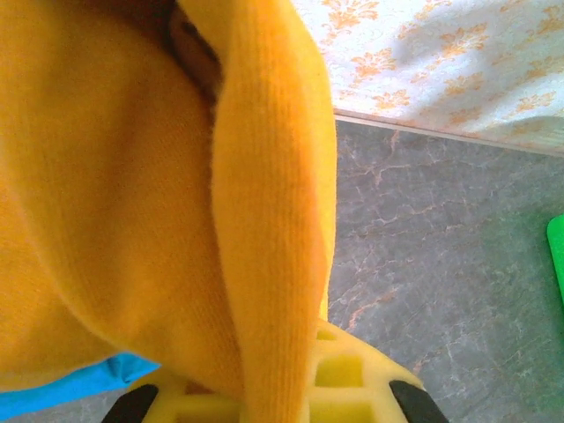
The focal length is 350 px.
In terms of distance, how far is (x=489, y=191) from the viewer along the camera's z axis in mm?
576

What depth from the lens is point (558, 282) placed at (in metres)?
0.59

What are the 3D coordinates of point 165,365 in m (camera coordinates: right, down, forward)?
(-0.021, 0.028, 0.064)

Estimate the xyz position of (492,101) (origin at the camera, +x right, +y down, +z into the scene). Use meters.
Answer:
(0.312, -0.161, 0.500)

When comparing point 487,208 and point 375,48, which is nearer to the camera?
point 375,48

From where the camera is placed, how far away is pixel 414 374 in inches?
17.67

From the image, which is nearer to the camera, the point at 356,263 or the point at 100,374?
the point at 100,374

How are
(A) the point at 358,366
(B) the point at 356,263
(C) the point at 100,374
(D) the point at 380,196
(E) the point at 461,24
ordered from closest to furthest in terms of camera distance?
(A) the point at 358,366 → (C) the point at 100,374 → (E) the point at 461,24 → (B) the point at 356,263 → (D) the point at 380,196

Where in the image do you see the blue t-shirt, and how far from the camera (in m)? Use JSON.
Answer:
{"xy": [63, 392], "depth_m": 0.219}

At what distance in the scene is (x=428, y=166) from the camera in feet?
1.77

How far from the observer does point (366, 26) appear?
1.149 ft

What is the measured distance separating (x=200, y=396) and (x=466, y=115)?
59.7 centimetres

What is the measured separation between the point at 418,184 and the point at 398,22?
24.8 cm

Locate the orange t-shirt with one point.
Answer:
[141, 194]

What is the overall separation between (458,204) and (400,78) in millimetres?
230

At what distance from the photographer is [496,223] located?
56.6 cm

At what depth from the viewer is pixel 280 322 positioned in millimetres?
55

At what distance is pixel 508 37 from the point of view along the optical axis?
1.222 feet

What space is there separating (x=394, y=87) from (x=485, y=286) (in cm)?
33.0
